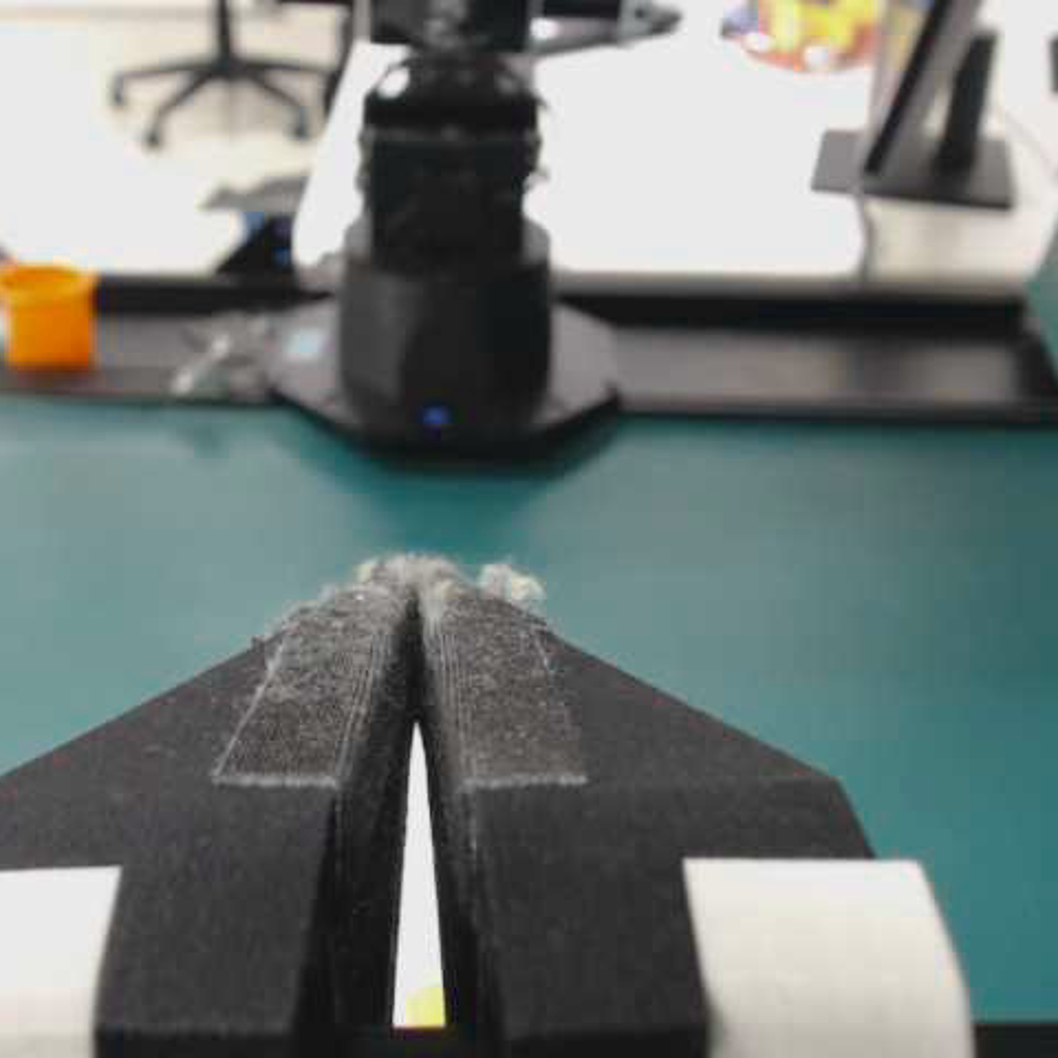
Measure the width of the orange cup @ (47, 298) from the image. Roughly 5.4 cm.
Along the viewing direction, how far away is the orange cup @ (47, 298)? Roughly 88.4 cm.
